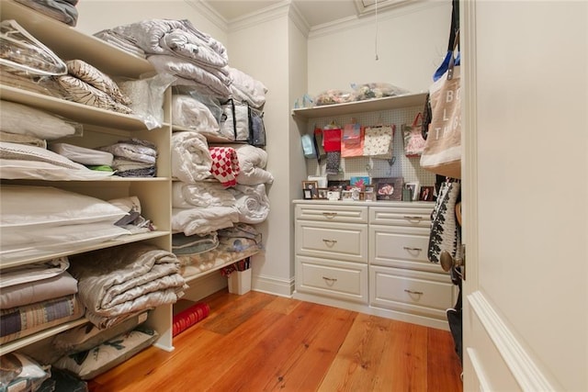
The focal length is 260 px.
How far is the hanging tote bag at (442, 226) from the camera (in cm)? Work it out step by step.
Edge pixels: (446, 178), (438, 263)
Actual size ≈ 37.9 cm
Apparent size = √((446 − 438)² + (263 − 178)²) = 85 px
Distance = focal length × actual size / apparent size = 260 × 37.9 / 85 = 115.9 cm
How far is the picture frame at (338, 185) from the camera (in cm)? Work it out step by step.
Edge pixels: (327, 185), (350, 185)
Actual size ≈ 22.6 cm
Apparent size = 350 − 327 = 23 px
Distance = focal length × actual size / apparent size = 260 × 22.6 / 23 = 255.5 cm
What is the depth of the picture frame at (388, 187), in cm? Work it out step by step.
Edge pixels: (372, 183), (403, 183)
Actual size ≈ 27.7 cm
Apparent size = 403 − 372 = 31 px
Distance = focal length × actual size / apparent size = 260 × 27.7 / 31 = 232.3 cm
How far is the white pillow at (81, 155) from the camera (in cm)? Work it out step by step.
Edge pixels: (49, 148), (113, 161)
Actual size ≈ 31.6 cm
Apparent size = √((113 − 49)² + (161 − 148)²) = 65 px
Distance = focal length × actual size / apparent size = 260 × 31.6 / 65 = 126.4 cm
